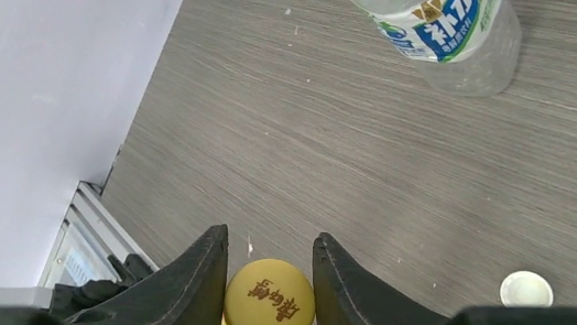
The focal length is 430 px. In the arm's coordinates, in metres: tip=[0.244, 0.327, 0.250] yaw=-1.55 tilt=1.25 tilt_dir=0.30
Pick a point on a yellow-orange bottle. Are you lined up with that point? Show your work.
Yellow-orange bottle: pixel (261, 321)
Where the gripper would land if lowered straight down: (468, 280)
Gap right in the picture ≈ 0.013 m, after correcting for the viewing angle (in raw pixels, the point is left of the landing spot)
Gap up in the picture ≈ -0.025 m
Picture right, in the arm's axes = (cos(yaw), sin(yaw)) = (cos(-1.55), sin(-1.55)) = (0.021, -1.000)
Picture up, in the arm's axes = (-sin(yaw), cos(yaw)) = (1.000, 0.021)
Move = gap right × picture right + gap up × picture up = 0.013 × (0.021, -1.000) + (-0.025) × (1.000, 0.021) = (-0.025, -0.014) m
New position = tip + move = (0.244, 0.327) + (-0.025, -0.014) = (0.219, 0.313) m
Distance to move = √((-0.025)² + (-0.014)²) = 0.029 m
Lined up (within 0.02 m)? 0.029 ≥ 0.02, so no
